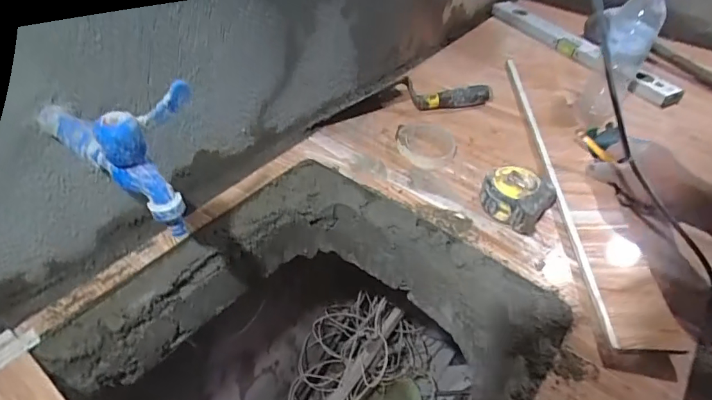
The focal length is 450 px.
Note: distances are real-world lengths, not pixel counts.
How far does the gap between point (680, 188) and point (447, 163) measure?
0.920 feet

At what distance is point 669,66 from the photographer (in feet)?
3.041

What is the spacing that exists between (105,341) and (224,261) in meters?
0.154

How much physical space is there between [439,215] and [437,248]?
0.053 m

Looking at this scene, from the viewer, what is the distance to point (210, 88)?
53.5 centimetres

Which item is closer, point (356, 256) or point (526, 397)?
point (526, 397)

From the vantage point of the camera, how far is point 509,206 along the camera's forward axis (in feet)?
1.791

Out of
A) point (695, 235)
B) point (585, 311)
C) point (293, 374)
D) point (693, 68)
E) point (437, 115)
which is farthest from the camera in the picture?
point (293, 374)

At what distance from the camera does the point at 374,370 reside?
1223 millimetres

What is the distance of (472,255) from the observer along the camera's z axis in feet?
1.774

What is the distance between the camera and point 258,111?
0.627 metres

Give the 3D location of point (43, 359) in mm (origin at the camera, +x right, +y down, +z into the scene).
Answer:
(-305, 155, 434)

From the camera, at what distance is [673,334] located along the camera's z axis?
440mm

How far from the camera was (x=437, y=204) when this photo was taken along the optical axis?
597mm

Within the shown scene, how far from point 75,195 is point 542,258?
525 millimetres

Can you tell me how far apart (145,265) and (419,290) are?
0.341 metres

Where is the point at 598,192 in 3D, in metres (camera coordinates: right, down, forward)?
(0.332, -0.010, 0.609)

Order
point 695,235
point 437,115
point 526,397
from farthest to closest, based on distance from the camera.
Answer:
point 437,115 → point 695,235 → point 526,397

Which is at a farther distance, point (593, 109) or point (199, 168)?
point (593, 109)

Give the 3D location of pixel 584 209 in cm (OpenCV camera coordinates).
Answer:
(30.1, 1.2, 58.8)

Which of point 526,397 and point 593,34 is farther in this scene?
point 593,34

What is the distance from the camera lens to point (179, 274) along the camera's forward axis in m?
0.516

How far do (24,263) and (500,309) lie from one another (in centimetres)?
50.3
